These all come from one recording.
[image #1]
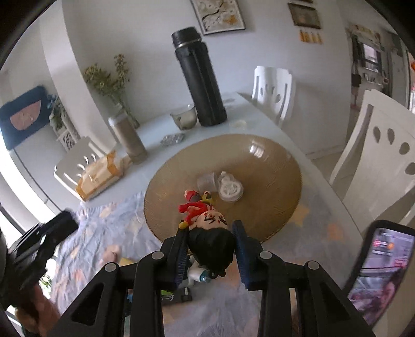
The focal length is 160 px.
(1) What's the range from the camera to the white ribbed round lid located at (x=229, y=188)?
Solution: Estimated at 12.4 in.
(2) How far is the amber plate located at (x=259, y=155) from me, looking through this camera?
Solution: The camera is 12.1 in from the amber plate located at (x=259, y=155).
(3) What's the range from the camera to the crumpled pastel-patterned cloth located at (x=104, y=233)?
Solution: Close to 13.1 in.
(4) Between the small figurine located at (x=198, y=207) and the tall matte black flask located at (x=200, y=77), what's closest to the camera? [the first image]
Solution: The small figurine, by the look of it.
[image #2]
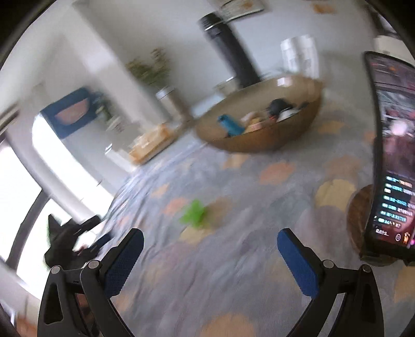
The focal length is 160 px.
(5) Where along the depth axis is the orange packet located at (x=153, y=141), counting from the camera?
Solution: Around 22.7 in.
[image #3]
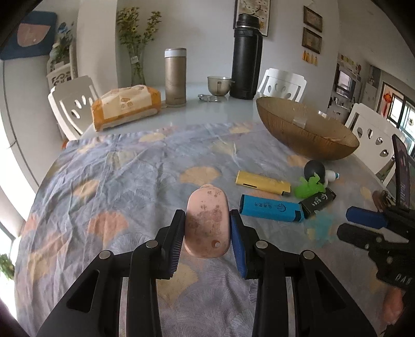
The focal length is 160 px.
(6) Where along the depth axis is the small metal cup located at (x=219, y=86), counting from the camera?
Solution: Depth: 22.8 in.
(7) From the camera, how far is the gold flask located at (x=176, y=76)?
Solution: I'd estimate 16.6 in.
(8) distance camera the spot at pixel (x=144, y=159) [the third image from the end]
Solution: Depth: 21.4 in.
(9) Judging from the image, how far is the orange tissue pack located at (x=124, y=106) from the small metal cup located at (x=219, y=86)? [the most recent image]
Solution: 15.6 in
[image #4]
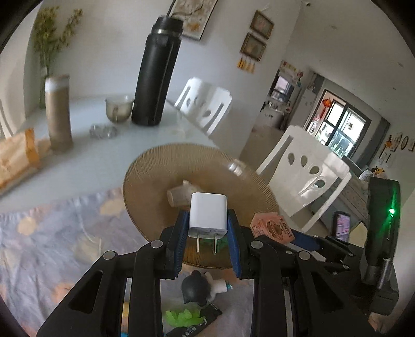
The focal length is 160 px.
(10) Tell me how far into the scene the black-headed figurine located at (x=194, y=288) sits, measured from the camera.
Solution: Roughly 6.3 in.
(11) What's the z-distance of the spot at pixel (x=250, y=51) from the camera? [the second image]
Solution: Depth: 29.2 in.
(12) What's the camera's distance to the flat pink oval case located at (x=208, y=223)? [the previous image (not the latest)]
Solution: Roughly 4.4 in from the viewpoint.
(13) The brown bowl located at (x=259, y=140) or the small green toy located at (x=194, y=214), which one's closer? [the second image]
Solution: The brown bowl is closest.
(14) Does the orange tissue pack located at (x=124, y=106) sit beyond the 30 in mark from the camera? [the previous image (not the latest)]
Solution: no
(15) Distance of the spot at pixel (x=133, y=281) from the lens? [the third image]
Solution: Its depth is about 2.0 in.
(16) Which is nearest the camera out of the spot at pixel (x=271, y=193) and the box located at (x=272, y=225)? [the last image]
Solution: The box located at (x=272, y=225) is closer.
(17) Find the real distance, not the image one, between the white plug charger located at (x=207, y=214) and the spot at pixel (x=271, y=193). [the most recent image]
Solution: I get 8.8 in.
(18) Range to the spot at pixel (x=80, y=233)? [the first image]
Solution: The camera is 13.9 in from the spot at pixel (x=80, y=233).
